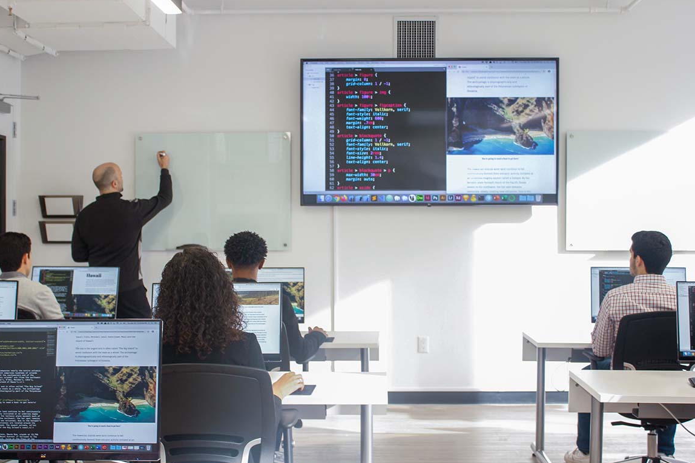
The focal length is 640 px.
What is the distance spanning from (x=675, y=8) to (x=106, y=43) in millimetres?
4302

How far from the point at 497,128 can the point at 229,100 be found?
2.07 m

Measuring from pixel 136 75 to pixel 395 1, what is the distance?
82.6 inches

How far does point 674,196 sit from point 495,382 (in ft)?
6.48

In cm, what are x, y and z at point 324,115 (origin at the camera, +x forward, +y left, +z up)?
(480, 18, 87)

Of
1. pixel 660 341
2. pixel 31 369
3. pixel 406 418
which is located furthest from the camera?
pixel 406 418

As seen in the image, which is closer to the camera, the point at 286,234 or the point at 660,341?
the point at 660,341

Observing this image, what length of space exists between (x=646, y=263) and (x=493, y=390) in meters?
2.02

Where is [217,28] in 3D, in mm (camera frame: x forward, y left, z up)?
(4947, 1009, 1581)

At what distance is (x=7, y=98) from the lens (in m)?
4.89

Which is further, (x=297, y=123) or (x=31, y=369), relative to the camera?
(x=297, y=123)

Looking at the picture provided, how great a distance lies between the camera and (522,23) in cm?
490

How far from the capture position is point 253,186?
16.2ft

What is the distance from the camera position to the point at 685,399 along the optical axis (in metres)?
2.44

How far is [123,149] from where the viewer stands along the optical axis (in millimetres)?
4992

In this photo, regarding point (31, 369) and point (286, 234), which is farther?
point (286, 234)

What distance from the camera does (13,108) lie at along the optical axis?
195 inches

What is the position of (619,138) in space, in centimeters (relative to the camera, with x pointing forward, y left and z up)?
(490, -208, 71)

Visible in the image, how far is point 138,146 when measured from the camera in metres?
4.97

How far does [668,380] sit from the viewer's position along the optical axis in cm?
276

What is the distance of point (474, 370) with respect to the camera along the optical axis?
497 centimetres

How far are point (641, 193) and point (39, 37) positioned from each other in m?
4.56

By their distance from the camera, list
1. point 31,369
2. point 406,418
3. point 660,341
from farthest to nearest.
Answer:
1. point 406,418
2. point 660,341
3. point 31,369
